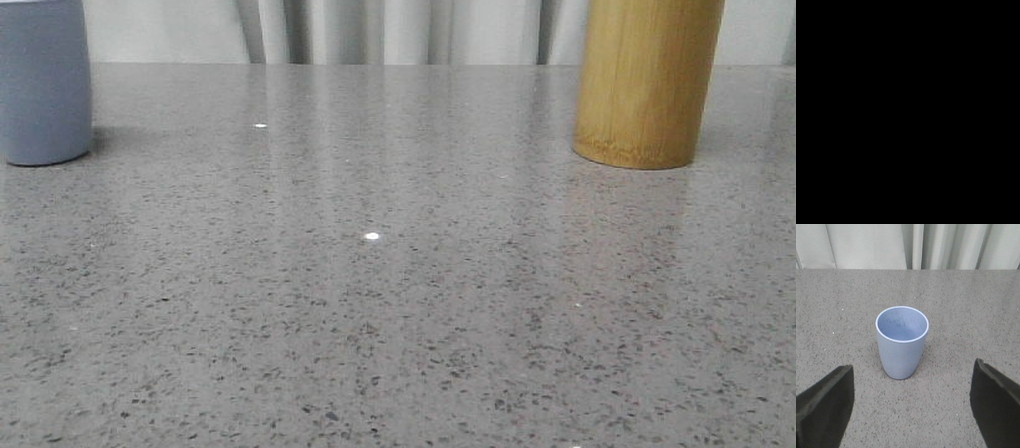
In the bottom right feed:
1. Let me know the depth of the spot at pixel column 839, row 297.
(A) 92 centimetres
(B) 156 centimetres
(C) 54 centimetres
C
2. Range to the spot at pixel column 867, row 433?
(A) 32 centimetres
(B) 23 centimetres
A
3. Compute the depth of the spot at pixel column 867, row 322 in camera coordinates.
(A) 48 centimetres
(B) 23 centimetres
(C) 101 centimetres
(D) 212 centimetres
A
